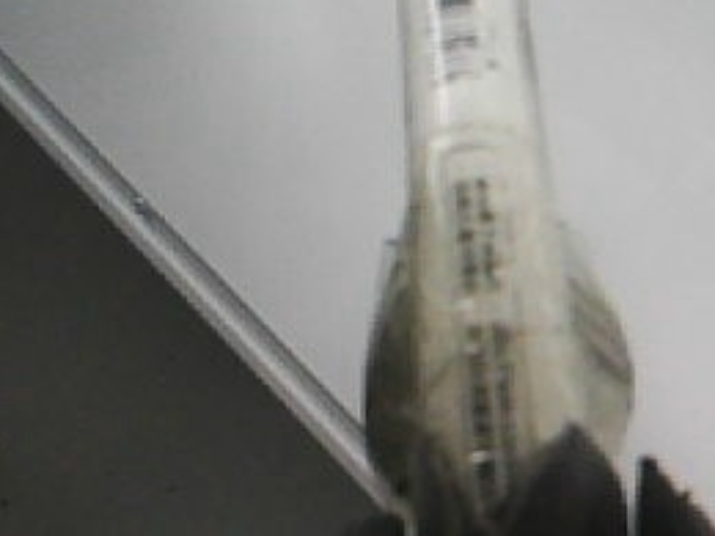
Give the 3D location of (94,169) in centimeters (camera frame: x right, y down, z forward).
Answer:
(-9.0, -3.4, 48.2)

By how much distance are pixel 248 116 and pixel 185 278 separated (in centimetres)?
7.1

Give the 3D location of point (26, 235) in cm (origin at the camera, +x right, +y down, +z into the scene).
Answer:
(-28.6, -2.9, 122.6)

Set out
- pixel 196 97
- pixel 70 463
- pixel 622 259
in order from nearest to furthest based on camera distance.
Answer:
pixel 622 259 → pixel 196 97 → pixel 70 463

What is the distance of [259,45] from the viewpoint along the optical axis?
41.3cm

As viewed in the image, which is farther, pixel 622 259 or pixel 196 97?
pixel 196 97

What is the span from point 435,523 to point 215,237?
35.8cm

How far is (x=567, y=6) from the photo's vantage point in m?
0.336

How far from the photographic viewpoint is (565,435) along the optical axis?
10.0 centimetres

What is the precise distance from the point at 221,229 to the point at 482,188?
0.342 meters

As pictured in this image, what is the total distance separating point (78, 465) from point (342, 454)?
28.88 inches

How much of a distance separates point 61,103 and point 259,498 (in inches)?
26.44

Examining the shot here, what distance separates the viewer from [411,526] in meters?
0.104

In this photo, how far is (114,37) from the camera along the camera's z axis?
45.5cm

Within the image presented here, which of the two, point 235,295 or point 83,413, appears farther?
point 83,413

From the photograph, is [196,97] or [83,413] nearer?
[196,97]

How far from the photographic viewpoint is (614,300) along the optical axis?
34.8 centimetres

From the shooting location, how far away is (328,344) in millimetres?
432

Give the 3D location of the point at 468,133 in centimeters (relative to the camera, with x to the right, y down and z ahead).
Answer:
(1.0, -1.2, 11.7)

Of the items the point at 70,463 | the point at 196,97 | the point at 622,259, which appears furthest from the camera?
the point at 70,463

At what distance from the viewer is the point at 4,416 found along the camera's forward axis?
3.790ft

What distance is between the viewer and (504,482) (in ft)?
0.321
